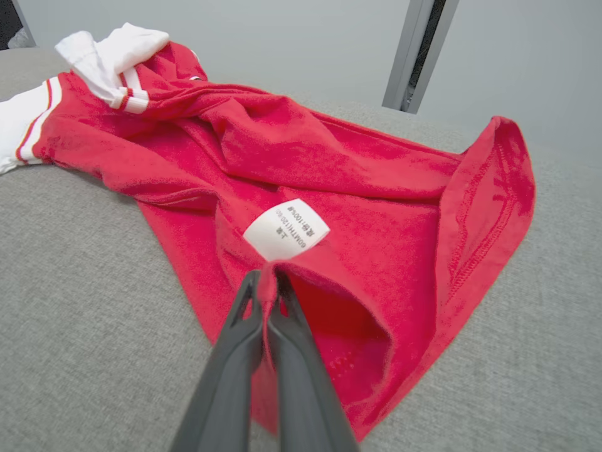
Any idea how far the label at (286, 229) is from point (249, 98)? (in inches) 4.5in
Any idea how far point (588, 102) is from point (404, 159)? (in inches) 18.7in
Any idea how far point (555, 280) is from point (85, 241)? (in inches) 9.9in
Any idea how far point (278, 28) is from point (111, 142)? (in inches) 19.7in
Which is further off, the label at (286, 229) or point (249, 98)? point (249, 98)
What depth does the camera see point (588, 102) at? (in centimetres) 50.2cm
